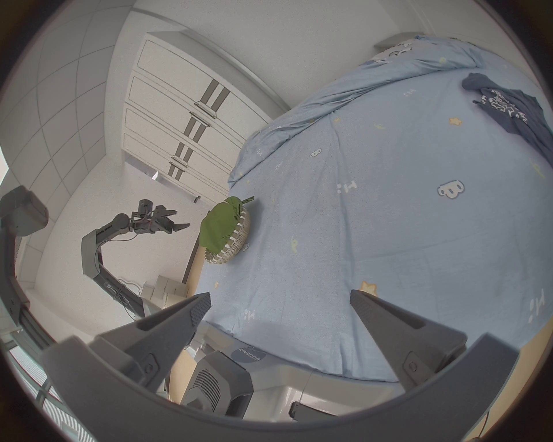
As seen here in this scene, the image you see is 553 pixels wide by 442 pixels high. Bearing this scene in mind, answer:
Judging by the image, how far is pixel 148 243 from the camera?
242.0cm

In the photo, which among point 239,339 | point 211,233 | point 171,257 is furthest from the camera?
point 171,257

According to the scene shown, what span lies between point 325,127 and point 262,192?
40.2cm

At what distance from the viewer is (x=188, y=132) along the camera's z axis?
1.271 metres

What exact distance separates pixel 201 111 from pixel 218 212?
112.7 centimetres

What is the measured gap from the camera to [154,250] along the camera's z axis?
247.5 centimetres

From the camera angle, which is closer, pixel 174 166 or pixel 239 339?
pixel 239 339

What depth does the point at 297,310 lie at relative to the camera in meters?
0.284

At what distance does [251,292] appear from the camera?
41.3 centimetres

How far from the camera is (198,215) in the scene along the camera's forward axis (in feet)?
10.816

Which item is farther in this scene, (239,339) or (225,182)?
(225,182)

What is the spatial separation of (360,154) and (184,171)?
6.741ft

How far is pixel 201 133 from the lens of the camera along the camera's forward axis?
4.198 ft

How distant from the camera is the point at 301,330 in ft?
0.831

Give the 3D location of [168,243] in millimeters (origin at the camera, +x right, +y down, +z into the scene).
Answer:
(-2263, 448, 2723)

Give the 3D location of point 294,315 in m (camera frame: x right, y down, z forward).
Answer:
(0.037, 0.197, 0.284)

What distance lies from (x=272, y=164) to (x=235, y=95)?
816 mm

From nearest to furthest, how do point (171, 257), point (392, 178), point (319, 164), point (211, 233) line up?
point (392, 178) < point (319, 164) < point (211, 233) < point (171, 257)

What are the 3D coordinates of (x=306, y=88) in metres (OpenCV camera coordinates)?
(0.320, -1.403, 1.231)

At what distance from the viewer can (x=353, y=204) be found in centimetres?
30.8

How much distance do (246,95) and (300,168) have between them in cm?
100.1

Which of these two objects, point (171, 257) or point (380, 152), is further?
point (171, 257)

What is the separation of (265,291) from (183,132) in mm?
1713
